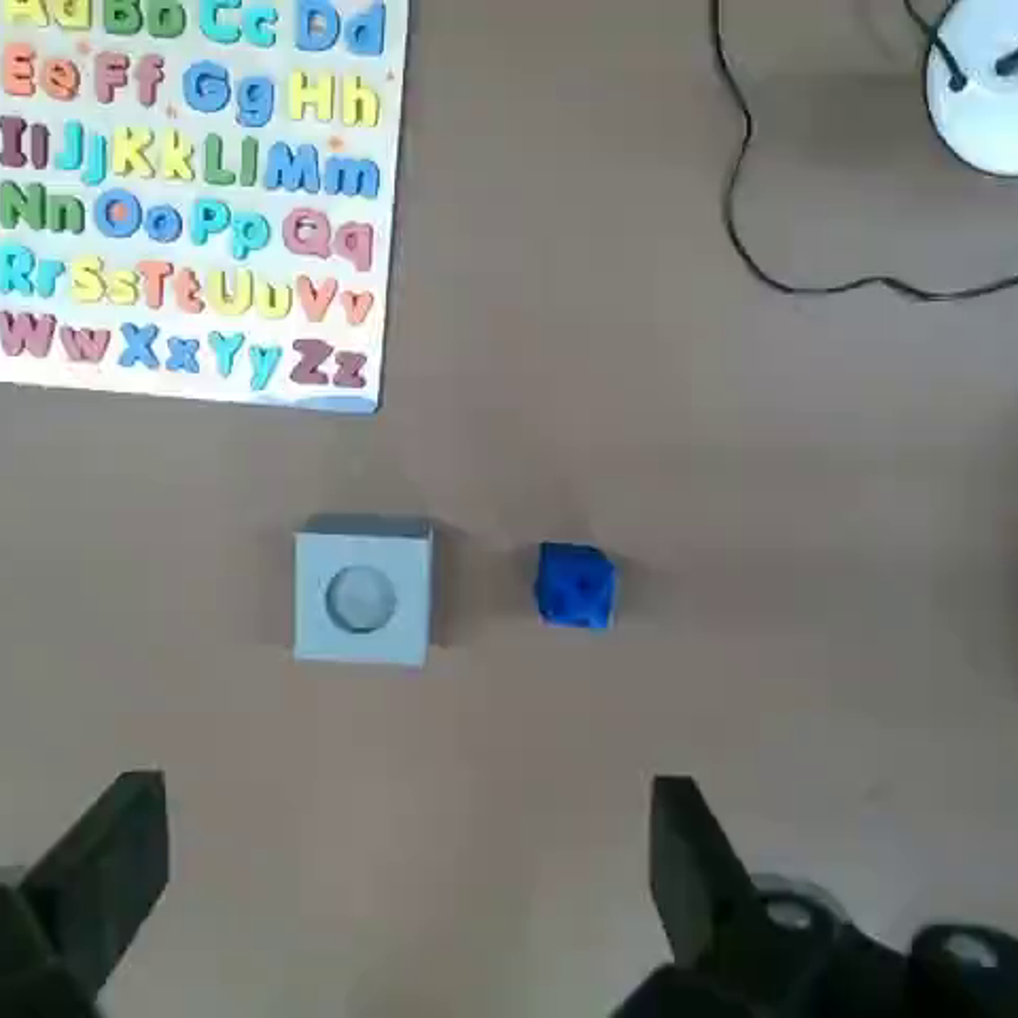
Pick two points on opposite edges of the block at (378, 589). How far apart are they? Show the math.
Physical span: about 9.3 cm
Edges: (295, 586), (431, 591)
Span in pixels = sqrt((431 - 295)^2 + (591 - 586)^2) = 136 px
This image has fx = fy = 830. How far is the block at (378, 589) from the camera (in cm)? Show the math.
Depth = focal length * physical span / span in pixels = 830 * 9.3 / 136 = 56.8 cm
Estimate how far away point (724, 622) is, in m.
0.647
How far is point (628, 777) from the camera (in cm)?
67.0
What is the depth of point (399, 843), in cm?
68.2
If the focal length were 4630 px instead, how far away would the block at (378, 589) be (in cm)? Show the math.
Depth = focal length * physical span / span in pixels = 4630 * 9.3 / 136 = 316.6 cm
